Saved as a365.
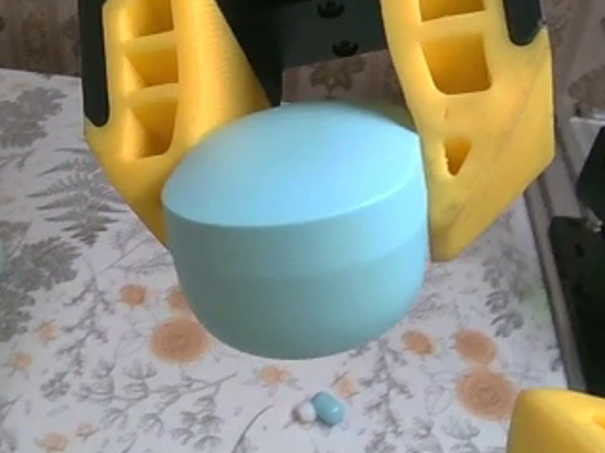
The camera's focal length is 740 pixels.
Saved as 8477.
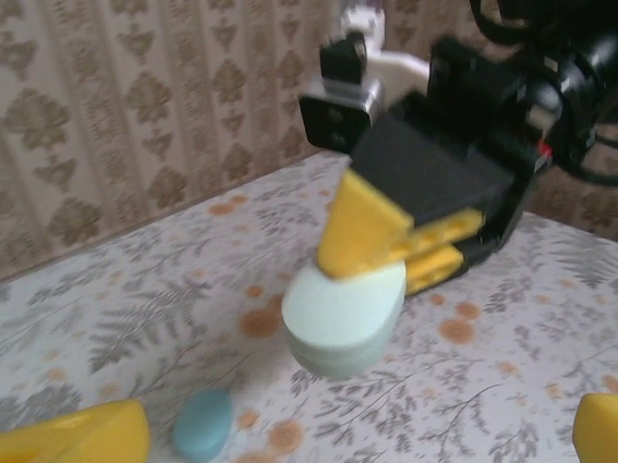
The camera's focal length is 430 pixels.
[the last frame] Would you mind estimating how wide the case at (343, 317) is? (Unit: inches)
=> Around 1.6 inches, I'd say.
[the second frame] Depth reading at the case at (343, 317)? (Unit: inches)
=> About 5.8 inches from the camera.
